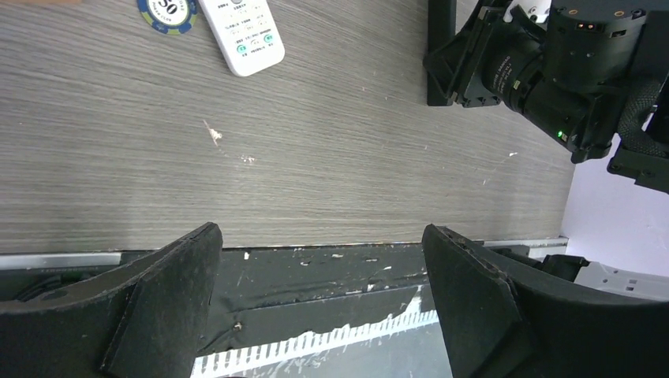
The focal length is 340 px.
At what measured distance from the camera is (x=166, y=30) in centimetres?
24.8

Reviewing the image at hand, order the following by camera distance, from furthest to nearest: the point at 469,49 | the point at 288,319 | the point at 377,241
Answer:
1. the point at 377,241
2. the point at 288,319
3. the point at 469,49

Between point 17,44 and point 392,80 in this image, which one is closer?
point 17,44

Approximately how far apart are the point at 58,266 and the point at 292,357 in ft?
0.788

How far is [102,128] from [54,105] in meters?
0.029

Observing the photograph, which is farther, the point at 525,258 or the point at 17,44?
the point at 525,258

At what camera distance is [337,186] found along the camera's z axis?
370mm

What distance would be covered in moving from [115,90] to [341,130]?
0.665 ft

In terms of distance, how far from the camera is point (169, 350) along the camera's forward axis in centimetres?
9.6

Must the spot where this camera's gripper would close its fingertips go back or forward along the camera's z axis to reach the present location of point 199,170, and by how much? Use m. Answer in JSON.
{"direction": "forward", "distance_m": 0.134}

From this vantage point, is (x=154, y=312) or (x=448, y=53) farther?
(x=448, y=53)

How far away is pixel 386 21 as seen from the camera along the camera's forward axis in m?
0.367

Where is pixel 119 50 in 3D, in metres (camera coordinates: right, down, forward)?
(-0.150, -0.098, 0.236)

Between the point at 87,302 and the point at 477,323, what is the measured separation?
0.097 m

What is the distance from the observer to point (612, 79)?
216 millimetres

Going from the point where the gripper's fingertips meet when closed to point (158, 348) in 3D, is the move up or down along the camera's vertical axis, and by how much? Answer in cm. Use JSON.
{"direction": "down", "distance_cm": 2.4}

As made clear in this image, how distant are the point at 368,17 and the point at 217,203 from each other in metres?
0.242

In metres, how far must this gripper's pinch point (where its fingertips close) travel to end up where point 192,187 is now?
0.177

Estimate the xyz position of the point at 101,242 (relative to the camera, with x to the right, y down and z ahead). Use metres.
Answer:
(-0.173, 0.039, 0.251)

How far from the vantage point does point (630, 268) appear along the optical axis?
2.271 feet

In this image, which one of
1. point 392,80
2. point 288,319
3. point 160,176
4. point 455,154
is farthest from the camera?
point 455,154

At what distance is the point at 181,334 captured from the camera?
0.344ft

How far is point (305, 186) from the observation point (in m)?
0.346

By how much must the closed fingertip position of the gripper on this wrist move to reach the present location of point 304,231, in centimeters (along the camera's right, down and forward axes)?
(-2.8, 2.5, 20.6)

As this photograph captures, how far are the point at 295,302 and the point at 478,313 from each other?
29.2cm

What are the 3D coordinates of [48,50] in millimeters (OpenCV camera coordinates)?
(-182, -89, 215)

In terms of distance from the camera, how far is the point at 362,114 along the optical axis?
37.1 centimetres
